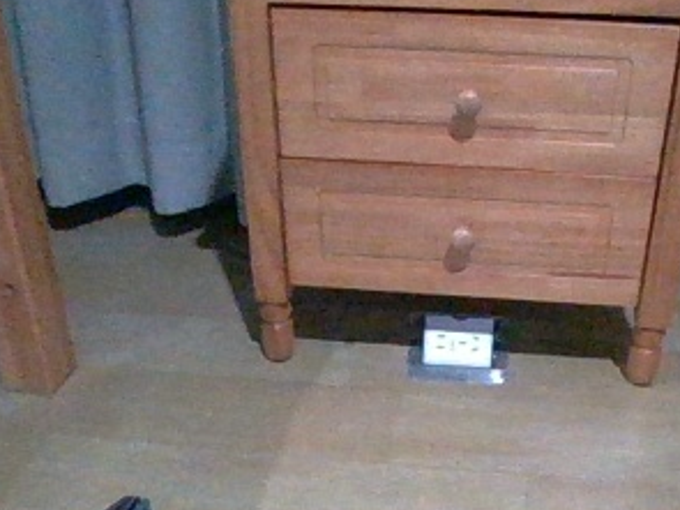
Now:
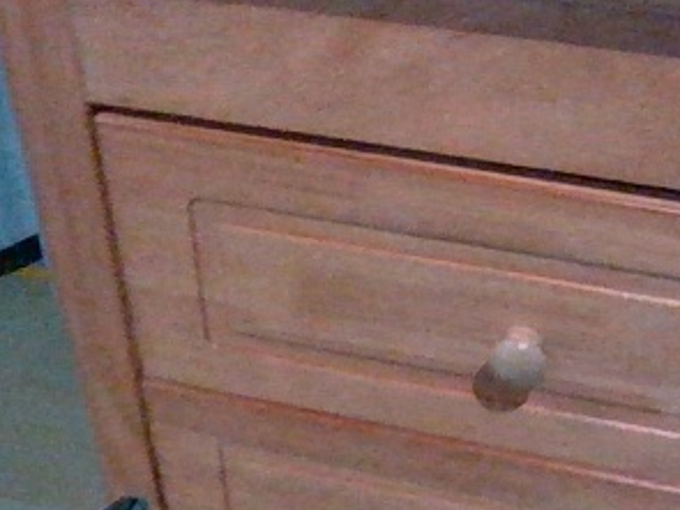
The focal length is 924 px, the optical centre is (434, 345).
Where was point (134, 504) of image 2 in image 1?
on the gripper
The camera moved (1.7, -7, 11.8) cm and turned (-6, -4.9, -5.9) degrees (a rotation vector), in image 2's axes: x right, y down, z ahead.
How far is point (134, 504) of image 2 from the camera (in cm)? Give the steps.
Same point in image 1: it moves with the camera, so can't triangulate
Depth ≈ 9.8 cm
